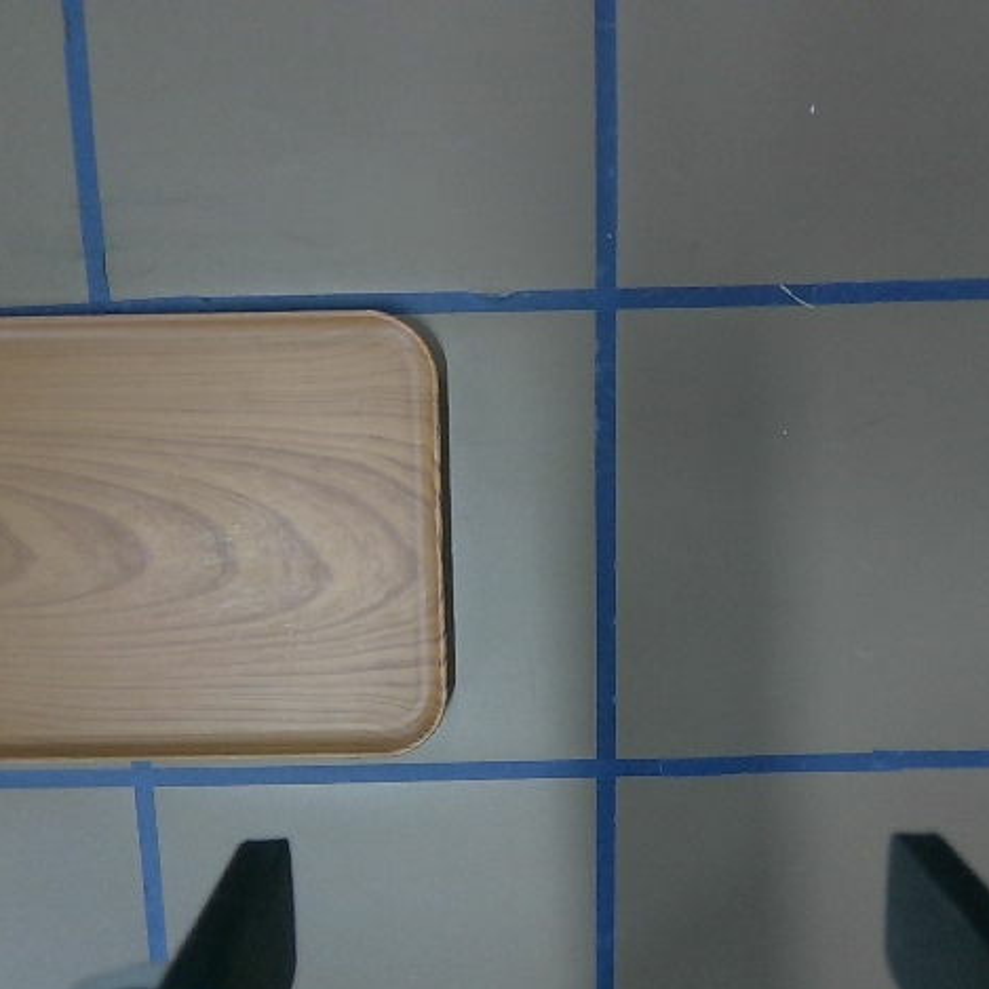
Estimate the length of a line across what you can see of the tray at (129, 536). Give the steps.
Physical size ≈ 22.3 cm
Opposite edges: (132, 316), (140, 753)
Size in pixels = √((140 - 132)² + (753 - 316)²) = 437 px
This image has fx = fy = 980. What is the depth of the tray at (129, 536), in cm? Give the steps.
Distance = focal length × physical size / size in pixels = 980 × 22.3 / 437 = 50.0 cm
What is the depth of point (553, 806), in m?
0.516
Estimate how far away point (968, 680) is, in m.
0.504
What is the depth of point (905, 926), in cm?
14.1
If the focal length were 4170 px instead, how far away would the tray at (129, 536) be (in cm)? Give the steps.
Distance = focal length × physical size / size in pixels = 4170 × 22.3 / 437 = 212.8 cm
